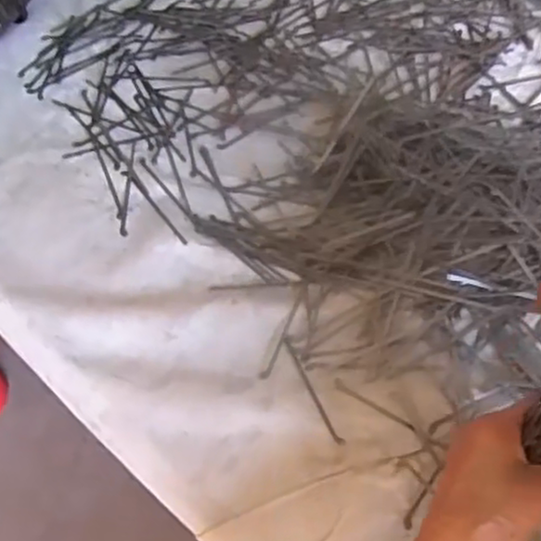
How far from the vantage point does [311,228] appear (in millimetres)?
631

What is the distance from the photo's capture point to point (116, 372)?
548 millimetres

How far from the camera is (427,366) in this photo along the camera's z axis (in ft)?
1.81

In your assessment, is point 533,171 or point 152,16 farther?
point 152,16

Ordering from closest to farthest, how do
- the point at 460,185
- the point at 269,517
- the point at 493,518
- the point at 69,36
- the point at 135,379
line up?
the point at 493,518, the point at 269,517, the point at 135,379, the point at 460,185, the point at 69,36

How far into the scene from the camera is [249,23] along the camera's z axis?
31.18 inches

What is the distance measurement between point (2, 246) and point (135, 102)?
0.21 meters

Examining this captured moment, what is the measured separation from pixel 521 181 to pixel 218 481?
0.39 meters

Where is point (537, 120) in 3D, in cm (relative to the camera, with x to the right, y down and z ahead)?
(26.6, -14.8, 70.3)

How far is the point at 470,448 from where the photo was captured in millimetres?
399

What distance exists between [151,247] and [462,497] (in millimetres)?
353

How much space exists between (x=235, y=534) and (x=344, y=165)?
349 mm

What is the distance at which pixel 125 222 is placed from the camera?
63.9cm

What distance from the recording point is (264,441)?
1.688 feet

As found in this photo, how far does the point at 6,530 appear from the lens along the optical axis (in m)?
1.06

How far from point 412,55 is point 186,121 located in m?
0.25

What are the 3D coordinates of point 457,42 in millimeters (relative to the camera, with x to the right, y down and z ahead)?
(201, -243, 766)

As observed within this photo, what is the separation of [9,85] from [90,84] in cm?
8.3

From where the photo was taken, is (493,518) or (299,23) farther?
(299,23)

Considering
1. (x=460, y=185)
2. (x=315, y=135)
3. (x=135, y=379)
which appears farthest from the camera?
(x=315, y=135)

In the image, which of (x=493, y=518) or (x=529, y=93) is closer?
(x=493, y=518)

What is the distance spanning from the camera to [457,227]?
1.989ft

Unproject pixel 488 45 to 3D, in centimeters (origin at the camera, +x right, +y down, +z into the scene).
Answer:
(23.4, -23.9, 76.3)
